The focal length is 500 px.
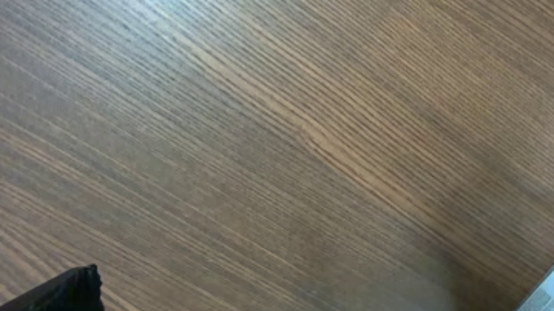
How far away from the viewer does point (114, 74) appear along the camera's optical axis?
26.1 cm

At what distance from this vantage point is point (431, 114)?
25.5 cm

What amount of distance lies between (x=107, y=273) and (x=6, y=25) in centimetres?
13.3

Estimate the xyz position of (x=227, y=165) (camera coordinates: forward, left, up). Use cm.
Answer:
(26.5, 2.4, -0.5)

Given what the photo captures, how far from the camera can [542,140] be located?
0.831 feet

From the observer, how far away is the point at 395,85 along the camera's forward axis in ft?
0.83

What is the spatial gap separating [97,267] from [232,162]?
0.287ft

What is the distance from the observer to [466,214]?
0.859 feet

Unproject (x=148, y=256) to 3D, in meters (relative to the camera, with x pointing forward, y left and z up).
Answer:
(0.274, 0.065, -0.051)

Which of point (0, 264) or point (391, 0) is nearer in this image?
point (391, 0)

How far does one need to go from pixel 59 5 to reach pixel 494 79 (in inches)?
8.79

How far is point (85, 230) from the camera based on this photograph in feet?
0.90

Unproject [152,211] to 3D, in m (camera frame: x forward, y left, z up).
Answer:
(0.270, 0.063, -0.028)

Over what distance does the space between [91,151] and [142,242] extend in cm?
5.3

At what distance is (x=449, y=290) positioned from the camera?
10.58 inches

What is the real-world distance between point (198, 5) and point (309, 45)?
59mm

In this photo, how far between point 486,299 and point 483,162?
0.08 meters

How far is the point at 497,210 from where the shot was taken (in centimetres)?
26.0

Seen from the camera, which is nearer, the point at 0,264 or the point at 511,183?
the point at 511,183

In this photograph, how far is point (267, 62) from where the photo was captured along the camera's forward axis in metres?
0.26
